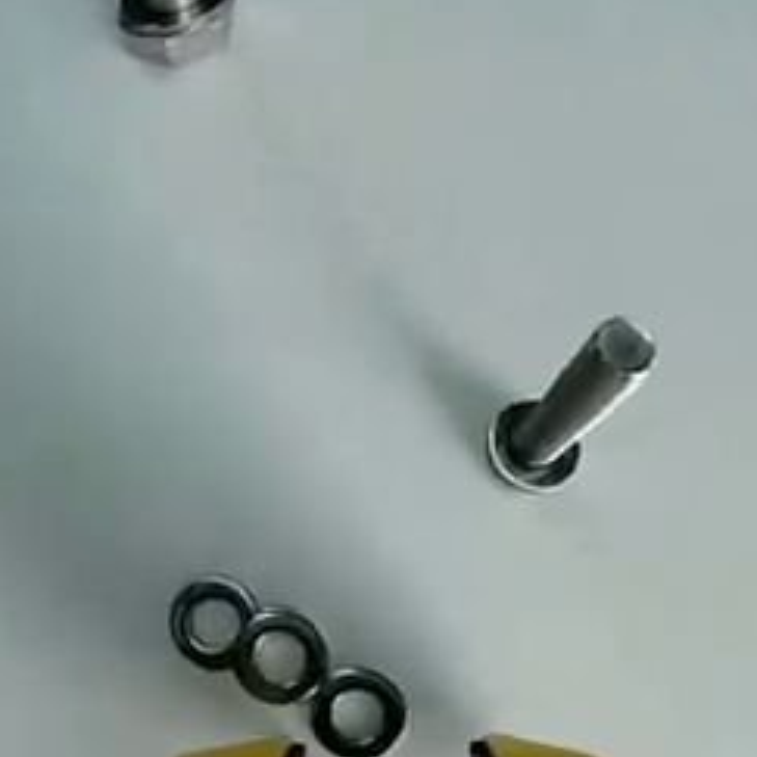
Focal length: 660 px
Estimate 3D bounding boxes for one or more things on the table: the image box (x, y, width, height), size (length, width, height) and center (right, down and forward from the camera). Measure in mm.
silver metal bolt: [486, 318, 171, 174], [19, 15, 62], [32, 6, 112] mm

